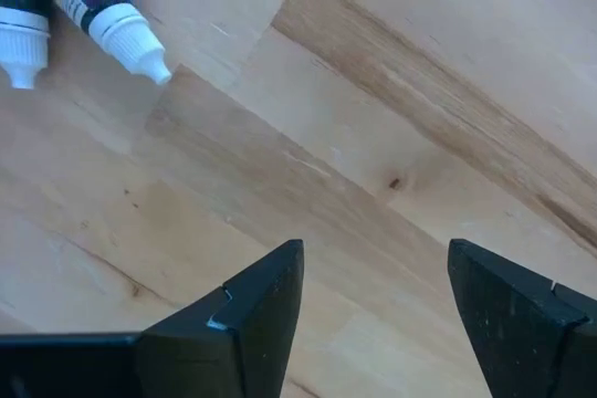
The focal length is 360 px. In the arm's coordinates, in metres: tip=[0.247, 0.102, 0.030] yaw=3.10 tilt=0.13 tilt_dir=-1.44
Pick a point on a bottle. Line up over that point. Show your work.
Bottle: pixel (25, 39)
Where the gripper would land: (378, 219)
Gap right in the picture ≈ -0.119 m
Gap up in the picture ≈ 0.066 m
Picture right, in the arm's axes = (cos(yaw), sin(yaw)) = (cos(3.10), sin(3.10)) = (-0.999, 0.042)
Picture up, in the arm's axes = (-sin(yaw), cos(yaw)) = (-0.042, -0.999)
Move = gap right × picture right + gap up × picture up = -0.119 × (-0.999, 0.042) + 0.066 × (-0.042, -0.999) = (0.116, -0.071) m
Target = tip + move = (0.247, 0.102) + (0.116, -0.071) = (0.363, 0.031) m
Distance to move = √(0.116² + (-0.071)²) = 0.136 m
Already lined up (within 0.02 m)? 0.136 ≥ 0.02, so no
